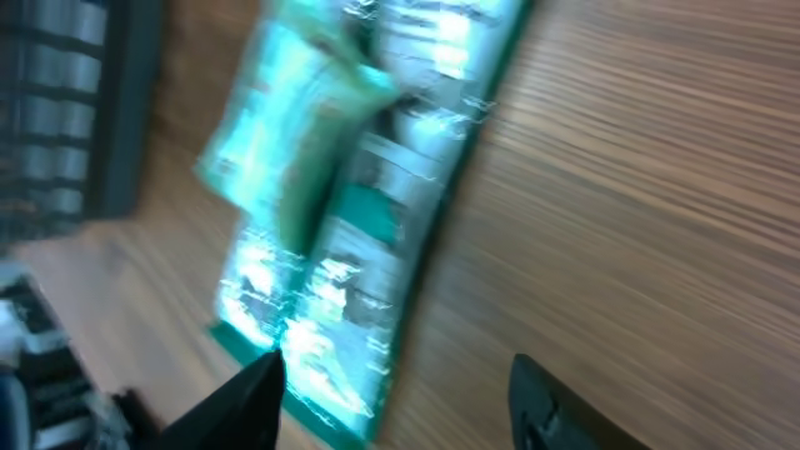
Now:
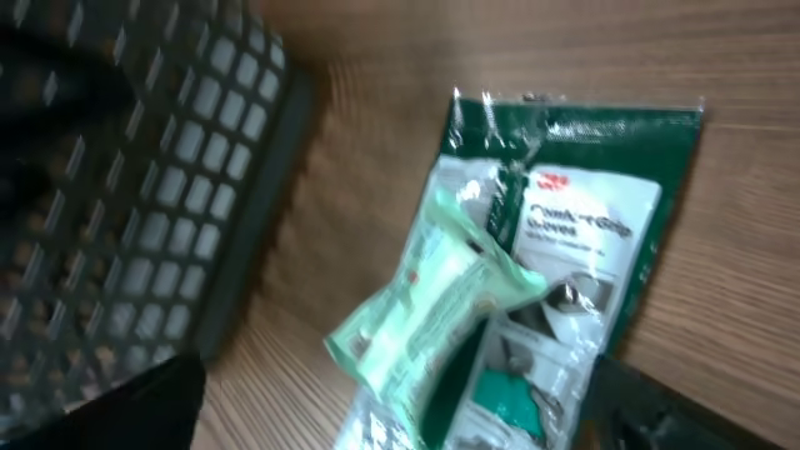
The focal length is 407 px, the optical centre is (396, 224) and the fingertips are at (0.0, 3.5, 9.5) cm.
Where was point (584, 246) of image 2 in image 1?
[444, 41]
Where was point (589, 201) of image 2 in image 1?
out of view
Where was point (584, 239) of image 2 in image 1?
[446, 33]
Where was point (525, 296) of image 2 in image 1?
[370, 99]
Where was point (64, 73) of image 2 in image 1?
out of view
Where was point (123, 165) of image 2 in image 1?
out of view
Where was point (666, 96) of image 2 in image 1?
out of view
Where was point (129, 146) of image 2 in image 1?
out of view
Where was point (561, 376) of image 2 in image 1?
[416, 187]
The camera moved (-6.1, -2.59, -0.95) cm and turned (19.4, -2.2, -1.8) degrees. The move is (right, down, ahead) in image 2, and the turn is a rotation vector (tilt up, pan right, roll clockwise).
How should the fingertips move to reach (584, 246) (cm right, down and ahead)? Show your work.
In image 1: (444, 41)
Lens distortion: small
Without the rotation = (444, 41) rotated by (-19.4, 2.2, 1.8) degrees = (459, 191)
Parallax in x = 459 - 584 = -125 px
Pixels from centre = 459 - 396 = 63 px
Depth = (focal length * move right - pixels from centre * move ahead) / parallax = (407 * (-6.1) - 63 * (-0.95)) / (-125) = (-2482.7 - (-59.85)) / (-125) = -2422.85 / (-125) = 19.4 cm
Right of the camera = (x - centre x) * depth / focal length = (584 - 396) * 19.4 / 407 = 9.0 cm
Down from the camera = (y - centre y) * depth / focal length = (246 - 224) * 19.4 / 407 = 1.0 cm
From the fingertips = (right, down, depth) - fingertips = (9.0, 1.0, 19.4) - (0.0, 3.5, 9.5) = (9.0, -2.5, 9.9) cm
Between the fingers? no
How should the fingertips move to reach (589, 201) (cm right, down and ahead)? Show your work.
In image 1: out of view, so can't triangulate
Depth ≈ 19.9 cm
Right of the camera = (x - centre x) * depth / focal length = (589 - 396) * 19.9 / 407 = 9.4 cm
Down from the camera = (y - centre y) * depth / focal length = (201 - 224) * 19.9 / 407 = -1.1 cm
From the fingertips = (right, down, depth) - fingertips = (9.4, -1.1, 19.9) - (0.0, 3.5, 9.5) = (9.4, -4.6, 10.4) cm
Between the fingers? no
